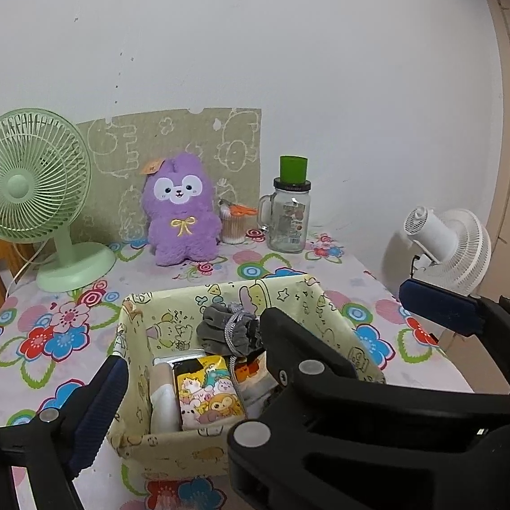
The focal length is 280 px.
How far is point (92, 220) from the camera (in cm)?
57.1
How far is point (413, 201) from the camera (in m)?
0.681
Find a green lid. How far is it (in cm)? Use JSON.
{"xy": [294, 167], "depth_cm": 45.1}
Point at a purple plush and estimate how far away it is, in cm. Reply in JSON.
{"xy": [176, 199], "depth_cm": 48.0}
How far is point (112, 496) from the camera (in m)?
0.177
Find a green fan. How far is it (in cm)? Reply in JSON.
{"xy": [29, 163], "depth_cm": 28.6}
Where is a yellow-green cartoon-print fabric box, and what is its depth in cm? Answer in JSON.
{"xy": [156, 323], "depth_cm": 27.5}
